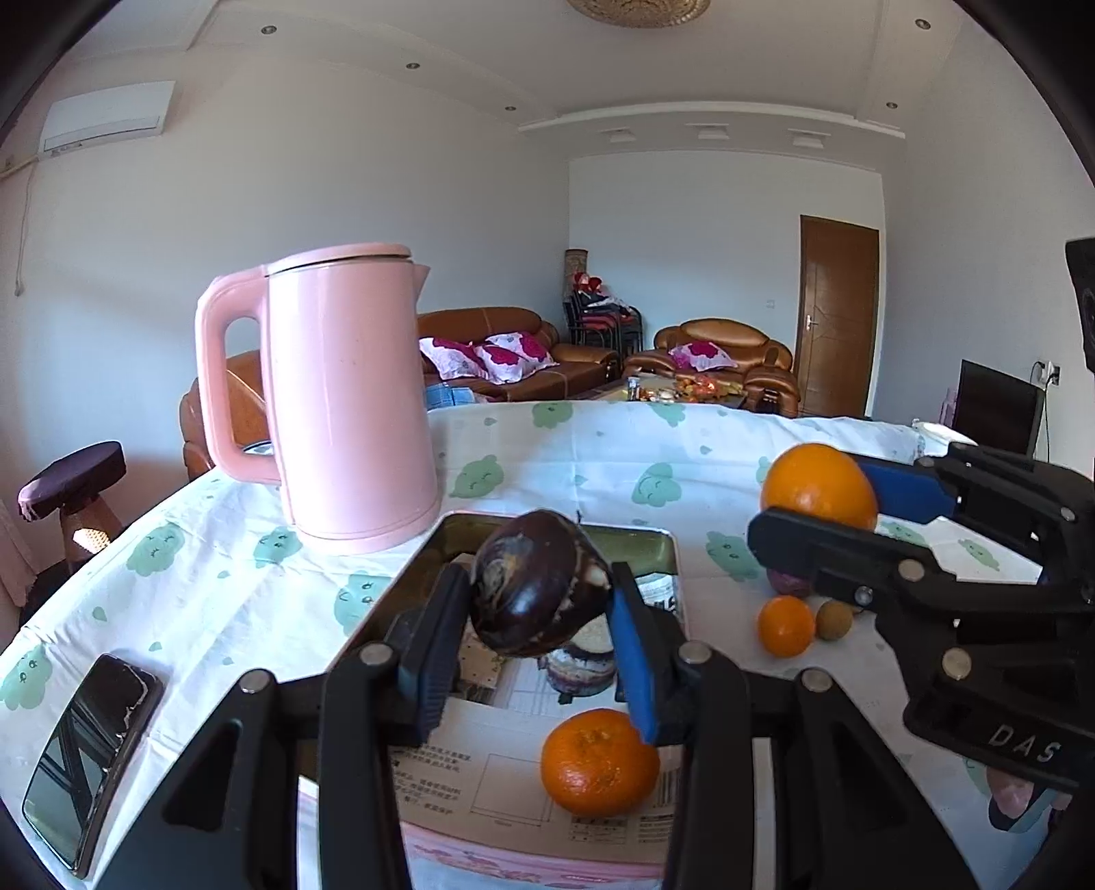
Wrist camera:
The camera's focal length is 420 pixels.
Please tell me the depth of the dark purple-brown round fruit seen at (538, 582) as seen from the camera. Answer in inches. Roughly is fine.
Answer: 4in
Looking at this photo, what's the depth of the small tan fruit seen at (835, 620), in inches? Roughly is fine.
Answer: 8in
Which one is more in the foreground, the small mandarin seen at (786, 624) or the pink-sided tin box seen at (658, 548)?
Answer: the small mandarin
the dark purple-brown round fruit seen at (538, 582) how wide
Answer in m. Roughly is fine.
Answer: 0.04m
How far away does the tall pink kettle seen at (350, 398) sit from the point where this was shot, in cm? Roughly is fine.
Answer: 27cm
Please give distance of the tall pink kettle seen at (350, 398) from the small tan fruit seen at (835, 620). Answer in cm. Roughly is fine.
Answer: 36cm
